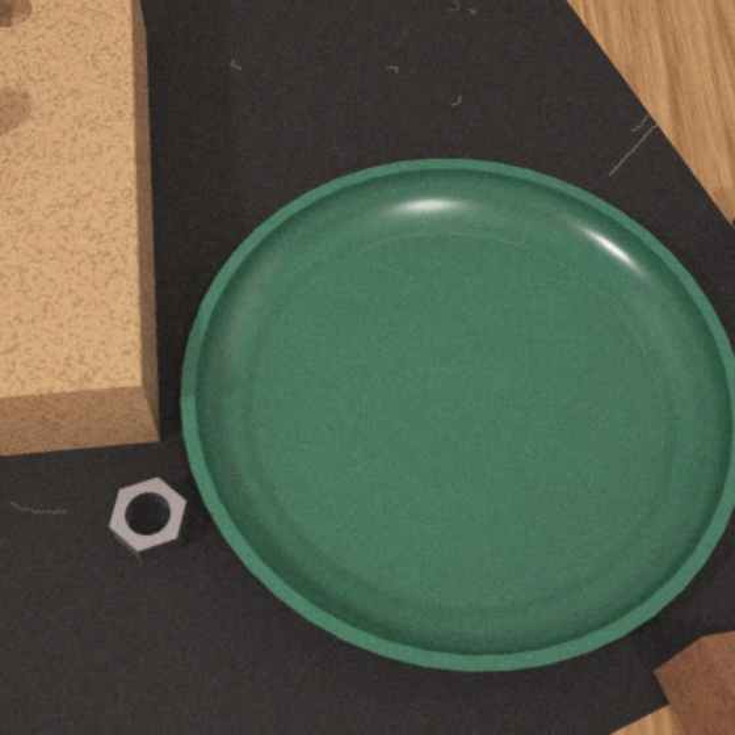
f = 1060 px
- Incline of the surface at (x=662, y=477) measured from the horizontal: 21°
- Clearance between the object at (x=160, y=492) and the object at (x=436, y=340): 0.007 m
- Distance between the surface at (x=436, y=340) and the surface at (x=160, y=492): 0.097 m
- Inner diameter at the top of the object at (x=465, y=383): 0.158 m
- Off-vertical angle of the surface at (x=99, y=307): 90°
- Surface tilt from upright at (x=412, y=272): 90°
